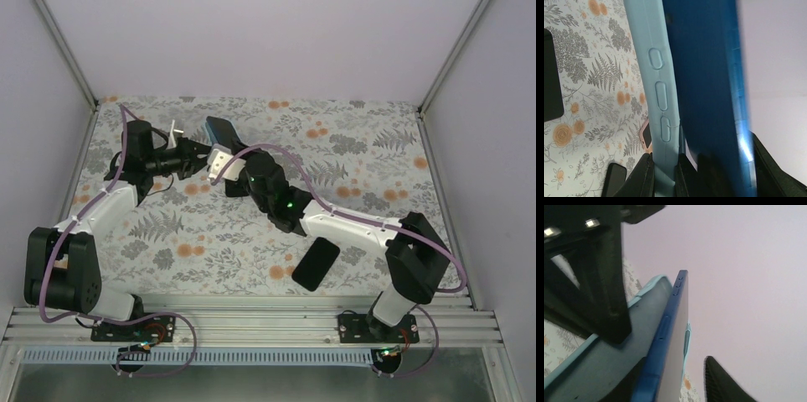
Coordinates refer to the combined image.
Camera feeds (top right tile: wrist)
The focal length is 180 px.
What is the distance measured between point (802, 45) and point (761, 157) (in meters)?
0.766

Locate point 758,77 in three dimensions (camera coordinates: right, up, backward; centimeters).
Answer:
(33.2, 8.4, -74.7)

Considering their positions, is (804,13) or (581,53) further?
(804,13)

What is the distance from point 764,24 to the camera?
2.392 ft

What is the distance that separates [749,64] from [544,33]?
2.311 ft

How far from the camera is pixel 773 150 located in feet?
2.465

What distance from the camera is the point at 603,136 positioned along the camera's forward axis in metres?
0.407

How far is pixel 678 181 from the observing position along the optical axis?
6.9 cm

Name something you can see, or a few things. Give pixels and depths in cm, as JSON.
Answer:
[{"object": "blue phone", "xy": [704, 82], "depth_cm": 8.1}, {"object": "phone case", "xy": [659, 94], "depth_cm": 7.1}]

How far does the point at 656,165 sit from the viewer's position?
3.21 inches

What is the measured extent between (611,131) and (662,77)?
0.412 metres

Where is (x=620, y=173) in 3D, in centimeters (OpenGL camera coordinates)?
(-14.0, -19.2, -44.3)

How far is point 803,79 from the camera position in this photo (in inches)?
28.04

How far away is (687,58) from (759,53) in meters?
0.755

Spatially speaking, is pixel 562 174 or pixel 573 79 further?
pixel 573 79

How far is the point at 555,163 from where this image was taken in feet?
0.908

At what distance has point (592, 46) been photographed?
0.393 metres
